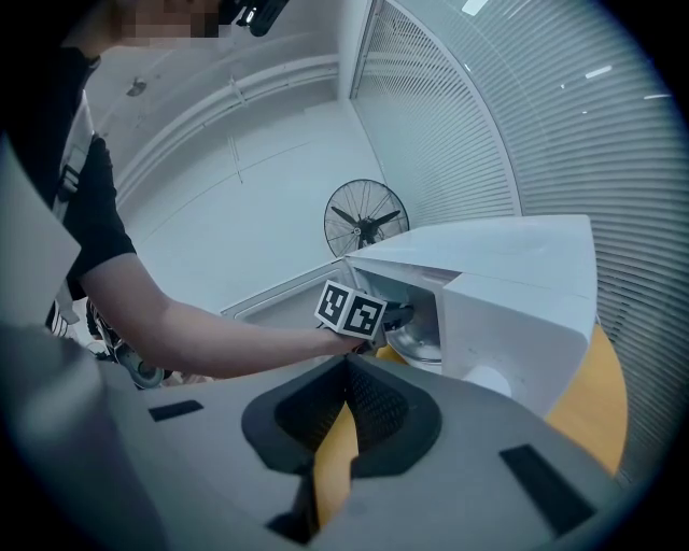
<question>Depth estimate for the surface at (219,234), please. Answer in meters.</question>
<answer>roughly 1.517 meters</answer>
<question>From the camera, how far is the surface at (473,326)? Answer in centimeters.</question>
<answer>roughly 9.3 centimeters</answer>
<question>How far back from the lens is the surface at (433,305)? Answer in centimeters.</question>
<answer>roughly 30.9 centimeters</answer>
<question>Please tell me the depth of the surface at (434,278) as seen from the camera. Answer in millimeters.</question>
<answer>roughly 162 millimeters</answer>
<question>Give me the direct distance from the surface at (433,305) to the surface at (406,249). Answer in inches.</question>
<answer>roughly 5.4 inches</answer>
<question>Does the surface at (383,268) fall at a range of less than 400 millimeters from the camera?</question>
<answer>yes</answer>
